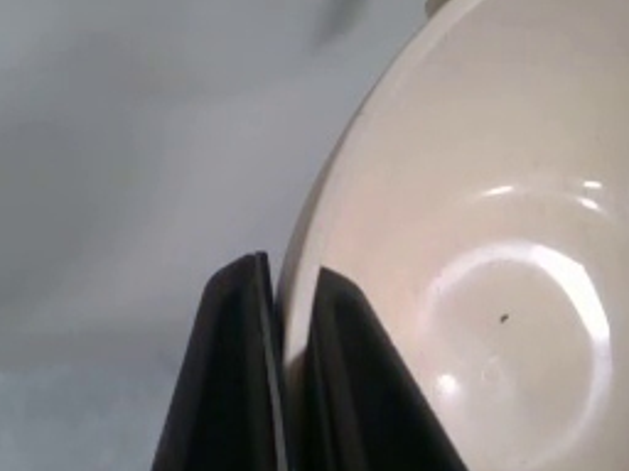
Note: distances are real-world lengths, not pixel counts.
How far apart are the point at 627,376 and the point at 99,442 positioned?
0.621 meters

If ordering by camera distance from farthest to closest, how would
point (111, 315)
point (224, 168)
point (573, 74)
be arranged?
point (111, 315) > point (224, 168) > point (573, 74)

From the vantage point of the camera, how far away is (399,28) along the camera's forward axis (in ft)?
1.099

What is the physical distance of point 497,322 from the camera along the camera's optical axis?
0.173 m

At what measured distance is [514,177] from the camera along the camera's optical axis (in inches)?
6.66

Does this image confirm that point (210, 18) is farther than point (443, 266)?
Yes

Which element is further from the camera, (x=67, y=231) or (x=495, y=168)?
(x=67, y=231)

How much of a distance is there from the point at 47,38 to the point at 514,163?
0.186 m

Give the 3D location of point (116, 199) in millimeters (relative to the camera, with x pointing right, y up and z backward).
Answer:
(-103, 19, -415)

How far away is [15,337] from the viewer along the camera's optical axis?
59.7cm

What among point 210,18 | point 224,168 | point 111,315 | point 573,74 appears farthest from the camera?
point 111,315

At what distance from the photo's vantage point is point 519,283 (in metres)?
0.175

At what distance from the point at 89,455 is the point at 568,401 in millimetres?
617

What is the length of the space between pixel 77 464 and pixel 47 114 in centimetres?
47.2

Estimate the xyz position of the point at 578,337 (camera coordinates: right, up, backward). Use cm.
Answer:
(5.7, -2.2, -17.9)

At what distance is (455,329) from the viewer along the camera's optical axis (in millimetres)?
170

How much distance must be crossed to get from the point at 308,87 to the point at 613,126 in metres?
0.205

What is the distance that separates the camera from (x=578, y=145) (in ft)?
0.551

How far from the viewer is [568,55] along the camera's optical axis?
0.150m

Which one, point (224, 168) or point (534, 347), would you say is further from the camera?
point (224, 168)

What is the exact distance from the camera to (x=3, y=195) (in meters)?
0.380

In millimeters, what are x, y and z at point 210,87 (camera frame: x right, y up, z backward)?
(-44, 61, -338)

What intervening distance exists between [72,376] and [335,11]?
523 mm
